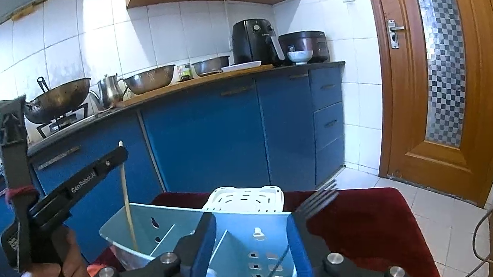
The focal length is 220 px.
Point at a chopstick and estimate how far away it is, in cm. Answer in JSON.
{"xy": [127, 204], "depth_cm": 21.4}
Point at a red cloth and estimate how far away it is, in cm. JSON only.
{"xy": [372, 235], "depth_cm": 28.4}
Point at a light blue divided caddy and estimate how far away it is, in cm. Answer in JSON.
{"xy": [165, 218], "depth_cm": 21.3}
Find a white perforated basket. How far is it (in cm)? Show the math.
Position in the image: (245, 198)
Endpoints: (207, 199), (284, 199)
Span in the image = 284 - 207 = 77 px
Physical span ≈ 10.9 cm
Distance = focal length × physical span / span in the image = 220 × 10.9 / 77 = 31.1 cm
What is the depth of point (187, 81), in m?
0.643
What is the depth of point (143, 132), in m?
0.597
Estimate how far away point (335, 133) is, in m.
1.362
